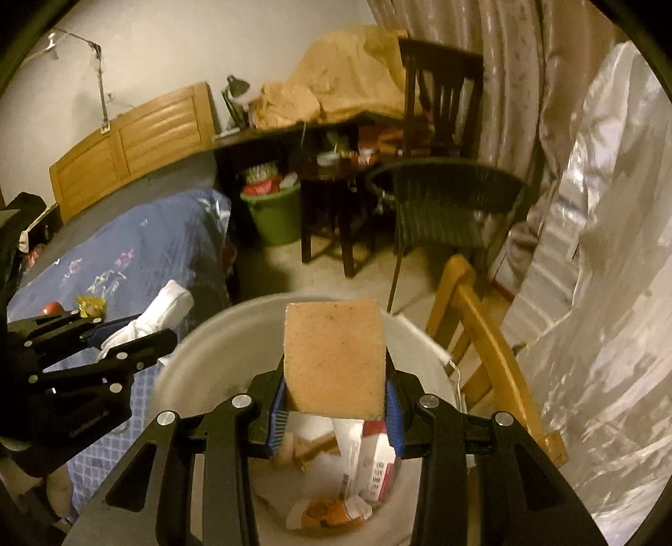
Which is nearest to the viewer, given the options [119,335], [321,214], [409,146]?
[119,335]

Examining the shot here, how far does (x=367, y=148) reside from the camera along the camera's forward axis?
109.0 cm

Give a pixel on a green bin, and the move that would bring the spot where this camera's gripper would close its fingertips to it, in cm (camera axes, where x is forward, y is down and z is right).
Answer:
[276, 214], offset (104.0, -37.8, -28.0)

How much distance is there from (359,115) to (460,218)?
630 mm

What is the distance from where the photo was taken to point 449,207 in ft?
2.004

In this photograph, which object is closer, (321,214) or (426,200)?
(426,200)

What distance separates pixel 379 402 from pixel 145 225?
0.744 m

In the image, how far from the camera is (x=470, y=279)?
261 millimetres

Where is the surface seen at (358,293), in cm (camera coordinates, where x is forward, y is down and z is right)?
(101.9, 2.6, 9.0)

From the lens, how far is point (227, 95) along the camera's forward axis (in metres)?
1.249

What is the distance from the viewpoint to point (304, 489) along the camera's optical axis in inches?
10.01

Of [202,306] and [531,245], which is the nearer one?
[202,306]

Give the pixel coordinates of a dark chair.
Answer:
(444, 206)

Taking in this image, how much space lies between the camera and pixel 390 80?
0.872m

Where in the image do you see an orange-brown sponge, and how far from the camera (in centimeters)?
[333,357], 9.3 centimeters

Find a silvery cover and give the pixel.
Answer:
(608, 273)

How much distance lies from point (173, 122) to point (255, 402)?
6.230 ft

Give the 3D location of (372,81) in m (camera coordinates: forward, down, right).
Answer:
(0.909, -0.950, 0.167)

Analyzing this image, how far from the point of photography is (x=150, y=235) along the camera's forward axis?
485 mm

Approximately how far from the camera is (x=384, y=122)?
96.4 centimetres

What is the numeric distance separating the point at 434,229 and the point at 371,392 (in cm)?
80.6
